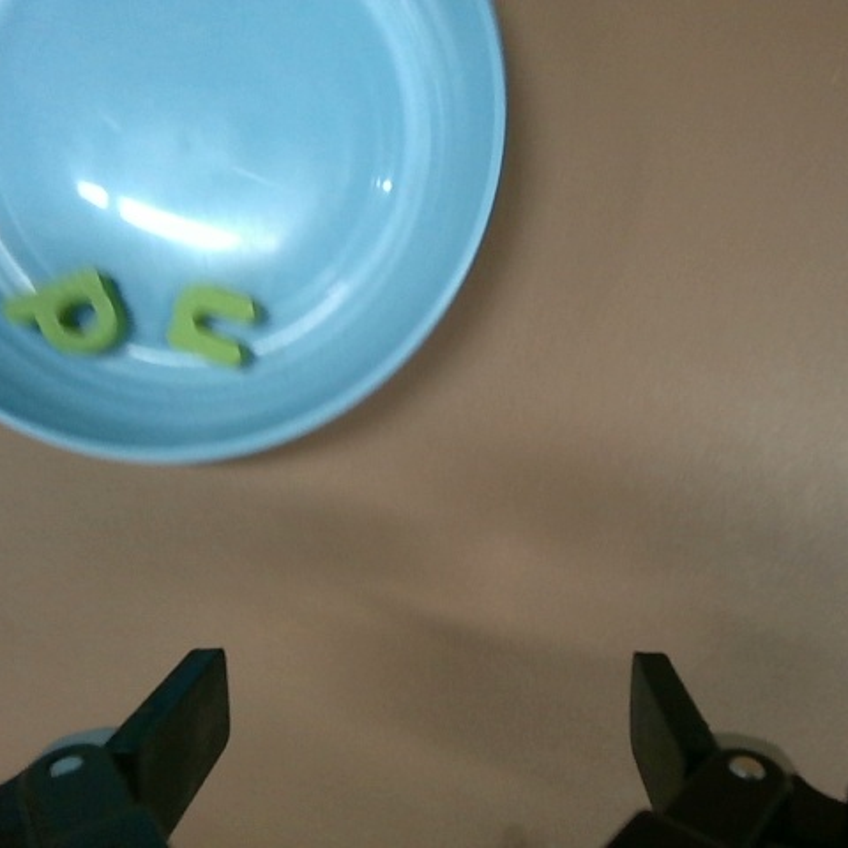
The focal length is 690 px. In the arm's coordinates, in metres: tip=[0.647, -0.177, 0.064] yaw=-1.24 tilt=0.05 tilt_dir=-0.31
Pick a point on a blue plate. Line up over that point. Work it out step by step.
Blue plate: pixel (295, 154)
Spot straight below the gripper: (436, 606)
Error right in the image ≈ -0.041 m
Error up in the image ≈ 0.147 m
Image right, in the arm's axes = (cos(yaw), sin(yaw)) = (cos(-1.24), sin(-1.24)) = (0.325, -0.946)
Image up, in the arm's axes = (-sin(yaw), cos(yaw)) = (0.946, 0.325)
Move = error right × image right + error up × image up = -0.041 × (0.325, -0.946) + 0.147 × (0.946, 0.325) = (0.126, 0.087) m
Target = tip + move = (0.647, -0.177) + (0.126, 0.087) = (0.773, -0.090) m
Distance to move = √(0.126² + 0.087²) = 0.153 m
Already lined up (within 0.02 m)? 0.153 ≥ 0.02, so no
